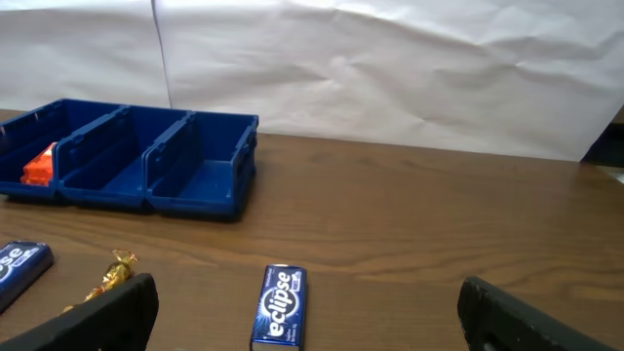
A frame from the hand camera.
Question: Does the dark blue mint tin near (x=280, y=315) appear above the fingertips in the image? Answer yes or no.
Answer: No.

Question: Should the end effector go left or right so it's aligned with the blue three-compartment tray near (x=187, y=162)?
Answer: Left.

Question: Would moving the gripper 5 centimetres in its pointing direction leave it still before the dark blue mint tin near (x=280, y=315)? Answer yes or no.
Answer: Yes.

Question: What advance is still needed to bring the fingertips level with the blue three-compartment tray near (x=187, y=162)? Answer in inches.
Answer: 12.8 inches.

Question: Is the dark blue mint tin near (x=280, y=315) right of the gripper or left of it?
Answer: Left.

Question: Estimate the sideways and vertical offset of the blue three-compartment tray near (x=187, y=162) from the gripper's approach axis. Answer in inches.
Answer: 7.0 inches left, 4.6 inches down.

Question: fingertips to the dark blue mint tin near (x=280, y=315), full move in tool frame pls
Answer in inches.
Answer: 1.0 inches left, 5.7 inches down, 3.9 inches forward.

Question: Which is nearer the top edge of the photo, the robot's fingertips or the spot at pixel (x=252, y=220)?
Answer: The spot at pixel (x=252, y=220).

